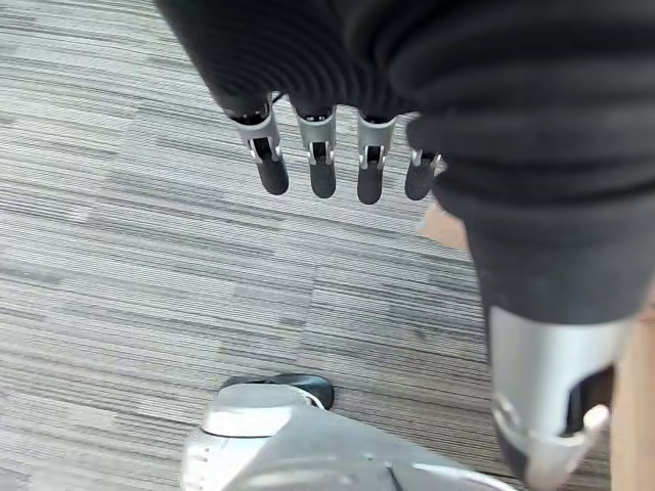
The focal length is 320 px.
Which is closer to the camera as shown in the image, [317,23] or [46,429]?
[317,23]

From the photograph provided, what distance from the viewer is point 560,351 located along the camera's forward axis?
62 mm

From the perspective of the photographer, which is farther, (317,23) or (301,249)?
(301,249)

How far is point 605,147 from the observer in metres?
0.046

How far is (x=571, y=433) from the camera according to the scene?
0.071 meters

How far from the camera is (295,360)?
541 mm

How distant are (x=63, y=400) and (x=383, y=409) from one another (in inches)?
20.60

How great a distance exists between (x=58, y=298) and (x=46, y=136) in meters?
0.313

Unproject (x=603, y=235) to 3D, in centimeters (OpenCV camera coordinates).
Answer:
(4.2, -0.4, 5.1)

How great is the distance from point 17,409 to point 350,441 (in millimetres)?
628

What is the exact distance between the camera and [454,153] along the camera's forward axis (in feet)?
0.197

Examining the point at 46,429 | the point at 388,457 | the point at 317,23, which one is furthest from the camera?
the point at 46,429

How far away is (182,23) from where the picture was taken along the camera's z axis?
0.223 ft

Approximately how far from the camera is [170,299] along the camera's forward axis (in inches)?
21.74

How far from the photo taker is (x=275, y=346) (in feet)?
1.786

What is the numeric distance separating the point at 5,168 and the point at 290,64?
0.797 metres

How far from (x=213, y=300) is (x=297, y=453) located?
414mm

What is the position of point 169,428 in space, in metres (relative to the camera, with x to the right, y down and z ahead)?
(-0.275, 0.274, 0.536)

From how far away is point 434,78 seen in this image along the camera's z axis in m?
0.056

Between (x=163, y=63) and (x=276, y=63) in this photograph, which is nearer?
(x=276, y=63)

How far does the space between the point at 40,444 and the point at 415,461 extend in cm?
66.5

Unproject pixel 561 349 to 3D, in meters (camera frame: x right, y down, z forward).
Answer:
(0.044, 0.017, 0.062)

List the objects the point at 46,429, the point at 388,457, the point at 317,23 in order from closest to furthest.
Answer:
the point at 317,23
the point at 388,457
the point at 46,429
